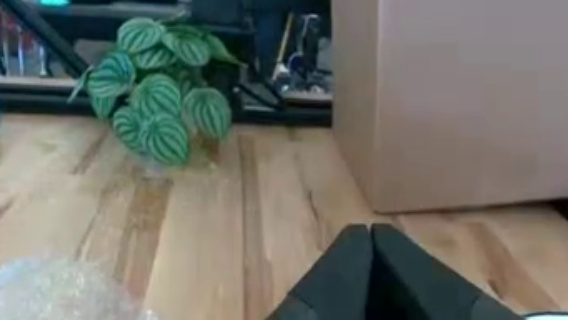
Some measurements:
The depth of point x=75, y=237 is 42.8 cm.
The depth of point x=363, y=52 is 48.4 cm.
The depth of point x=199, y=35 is 65.5 cm.
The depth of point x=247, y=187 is 52.9 cm.
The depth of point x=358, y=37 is 49.6 cm.
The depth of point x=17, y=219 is 44.8 cm.
